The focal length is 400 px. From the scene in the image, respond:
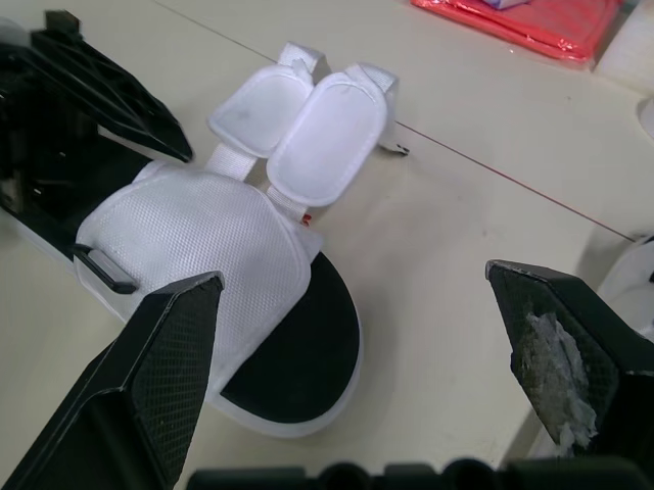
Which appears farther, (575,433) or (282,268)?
(282,268)

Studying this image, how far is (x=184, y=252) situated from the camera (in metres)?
0.17

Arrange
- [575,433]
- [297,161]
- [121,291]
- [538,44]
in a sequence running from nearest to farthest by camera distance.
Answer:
1. [575,433]
2. [121,291]
3. [297,161]
4. [538,44]

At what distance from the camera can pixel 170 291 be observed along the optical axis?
0.08 metres

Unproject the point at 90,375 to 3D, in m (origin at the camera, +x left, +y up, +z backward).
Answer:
(0.037, -0.019, -0.061)

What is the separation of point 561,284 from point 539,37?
45.9cm

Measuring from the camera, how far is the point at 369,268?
0.806ft

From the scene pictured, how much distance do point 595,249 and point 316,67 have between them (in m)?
0.22

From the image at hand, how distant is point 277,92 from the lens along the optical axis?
24.5 centimetres

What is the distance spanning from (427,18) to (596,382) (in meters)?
0.49

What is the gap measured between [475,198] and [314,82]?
139 millimetres

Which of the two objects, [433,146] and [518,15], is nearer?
[433,146]

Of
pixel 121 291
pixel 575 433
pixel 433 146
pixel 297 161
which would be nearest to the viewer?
pixel 575 433

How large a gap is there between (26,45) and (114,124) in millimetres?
47

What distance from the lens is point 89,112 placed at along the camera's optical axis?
16.0cm

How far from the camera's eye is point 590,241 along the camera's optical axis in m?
0.28

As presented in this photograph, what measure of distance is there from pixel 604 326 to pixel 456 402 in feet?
0.50

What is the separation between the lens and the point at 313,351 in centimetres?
18.0

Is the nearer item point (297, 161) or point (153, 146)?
point (153, 146)

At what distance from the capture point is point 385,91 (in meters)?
0.21

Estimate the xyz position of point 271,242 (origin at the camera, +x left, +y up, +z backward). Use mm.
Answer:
(27, 3, -183)

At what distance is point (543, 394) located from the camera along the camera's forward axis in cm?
7.6

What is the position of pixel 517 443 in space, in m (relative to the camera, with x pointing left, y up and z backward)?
(-0.091, -0.094, -0.192)
